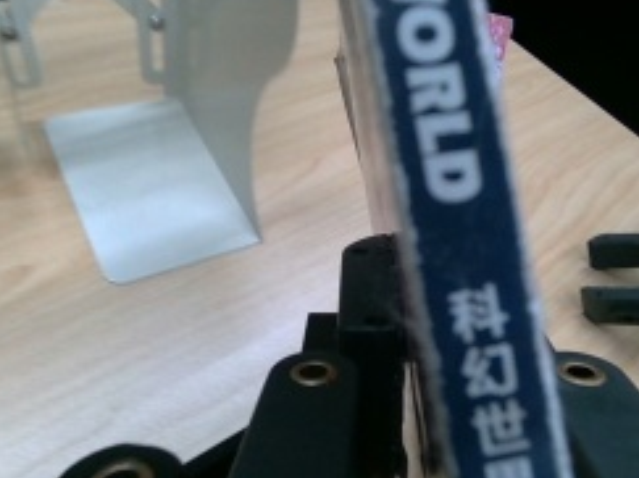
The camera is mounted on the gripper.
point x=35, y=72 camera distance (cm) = 33.6
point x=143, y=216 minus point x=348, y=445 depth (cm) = 26.2
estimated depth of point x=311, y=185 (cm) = 36.4
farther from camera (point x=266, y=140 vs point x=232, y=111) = point x=266, y=140
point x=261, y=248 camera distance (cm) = 32.4
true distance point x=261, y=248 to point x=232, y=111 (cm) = 7.7
